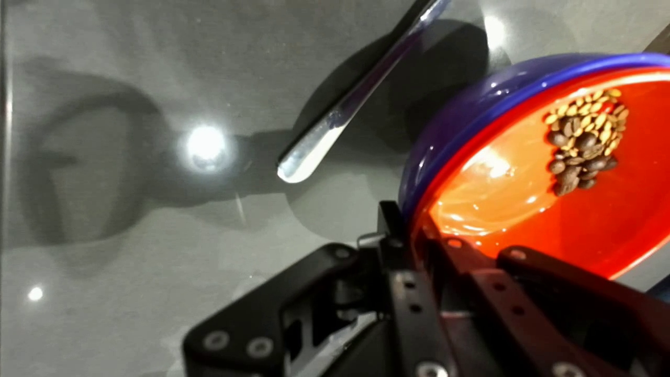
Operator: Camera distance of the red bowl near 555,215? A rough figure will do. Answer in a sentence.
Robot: The red bowl near 555,215 sits about 201 mm away.
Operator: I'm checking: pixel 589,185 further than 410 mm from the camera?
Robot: Nope
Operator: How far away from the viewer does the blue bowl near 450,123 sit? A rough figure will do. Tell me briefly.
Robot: Approximately 133 mm.
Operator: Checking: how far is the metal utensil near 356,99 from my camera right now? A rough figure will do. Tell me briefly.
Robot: Around 182 mm.
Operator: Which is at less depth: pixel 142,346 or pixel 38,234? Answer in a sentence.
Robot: Pixel 38,234 sits closer.
